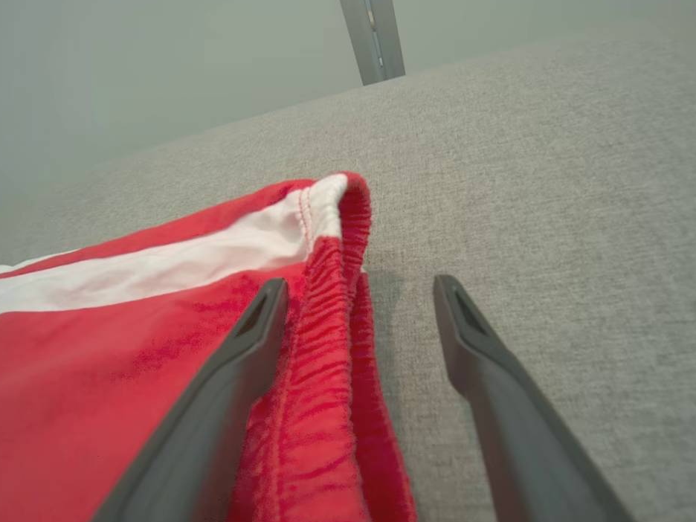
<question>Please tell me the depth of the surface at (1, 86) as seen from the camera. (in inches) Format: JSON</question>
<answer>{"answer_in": 25.0}</answer>
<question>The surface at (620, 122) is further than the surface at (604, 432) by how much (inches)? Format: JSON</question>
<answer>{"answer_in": 3.1}</answer>
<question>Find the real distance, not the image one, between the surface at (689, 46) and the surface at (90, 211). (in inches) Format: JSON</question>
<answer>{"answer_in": 17.2}</answer>
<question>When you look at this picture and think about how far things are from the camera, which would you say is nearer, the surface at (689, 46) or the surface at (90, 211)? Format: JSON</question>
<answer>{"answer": "surface at (689, 46)"}</answer>
